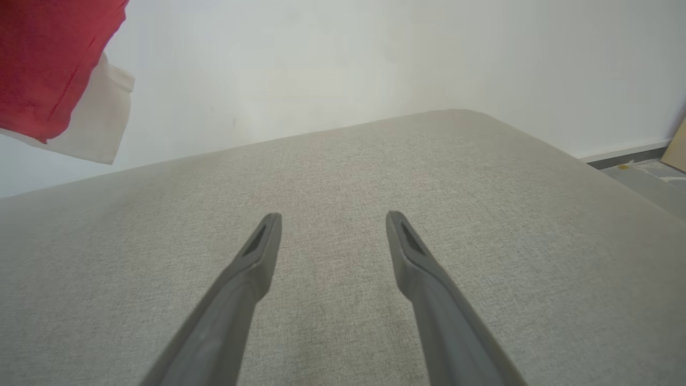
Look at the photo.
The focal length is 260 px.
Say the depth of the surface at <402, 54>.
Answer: 22.0 inches
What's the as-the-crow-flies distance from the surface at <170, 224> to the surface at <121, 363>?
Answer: 5.4 inches
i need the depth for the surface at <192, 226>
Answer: 10.2 inches
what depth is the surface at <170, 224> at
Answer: 10.5 inches
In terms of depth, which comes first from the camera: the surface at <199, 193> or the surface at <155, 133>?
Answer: The surface at <199, 193>
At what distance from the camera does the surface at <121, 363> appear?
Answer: 6.6 inches
